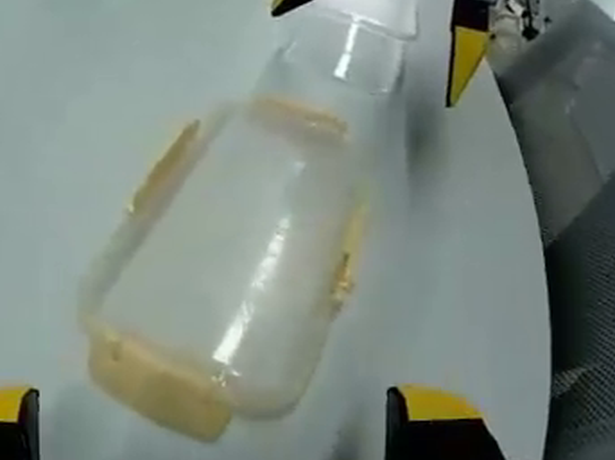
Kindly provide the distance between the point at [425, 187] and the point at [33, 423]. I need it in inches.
~9.7in
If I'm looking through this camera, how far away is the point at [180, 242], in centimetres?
~18.1cm
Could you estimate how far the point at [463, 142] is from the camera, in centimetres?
~29.3cm
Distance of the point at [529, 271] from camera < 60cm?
yes
